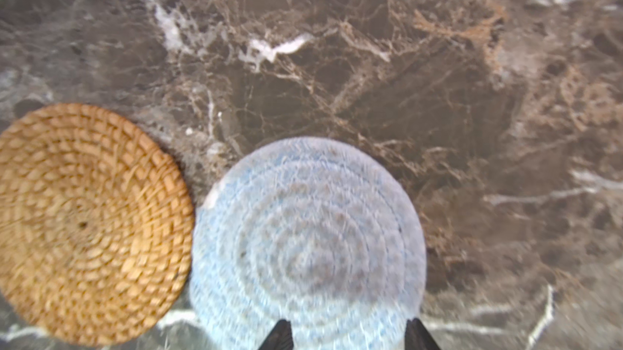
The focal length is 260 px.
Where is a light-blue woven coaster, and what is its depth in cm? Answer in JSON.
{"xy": [310, 242], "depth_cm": 11.2}
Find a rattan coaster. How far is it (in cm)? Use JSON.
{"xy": [90, 208], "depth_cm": 11.8}
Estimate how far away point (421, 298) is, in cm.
11.0
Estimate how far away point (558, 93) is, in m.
0.106
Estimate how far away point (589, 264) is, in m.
0.111
